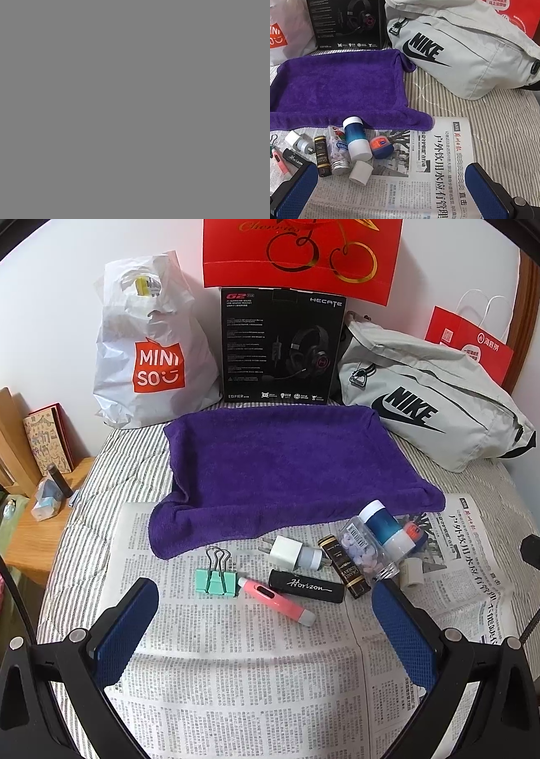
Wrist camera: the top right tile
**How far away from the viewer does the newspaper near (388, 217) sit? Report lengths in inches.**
About 7.9 in.

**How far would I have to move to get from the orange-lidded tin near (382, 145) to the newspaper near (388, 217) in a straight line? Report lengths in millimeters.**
I'd say 114 mm.

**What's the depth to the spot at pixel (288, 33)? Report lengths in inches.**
I'd say 14.2 in.

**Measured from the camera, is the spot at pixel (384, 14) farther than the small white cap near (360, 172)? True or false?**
true

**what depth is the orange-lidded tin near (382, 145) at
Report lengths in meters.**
Estimated at 0.271 m.

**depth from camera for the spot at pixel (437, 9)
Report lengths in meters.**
0.341 m, roughly.

